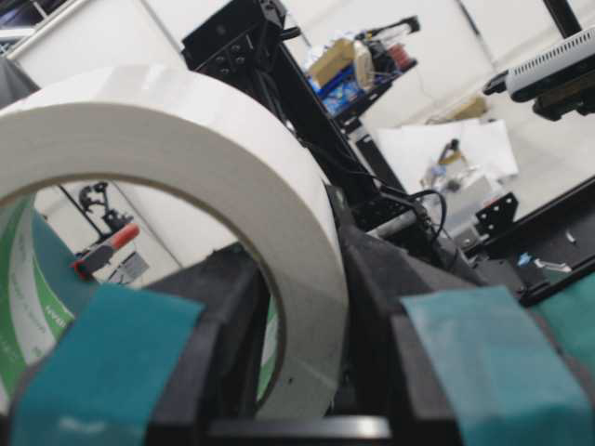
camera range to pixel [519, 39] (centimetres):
381.8
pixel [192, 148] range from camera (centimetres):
11.0
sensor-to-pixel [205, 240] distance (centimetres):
405.7
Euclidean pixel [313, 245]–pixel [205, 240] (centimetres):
398.1
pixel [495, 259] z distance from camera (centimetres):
75.2
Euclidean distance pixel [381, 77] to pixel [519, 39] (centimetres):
152.2
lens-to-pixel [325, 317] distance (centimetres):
12.7
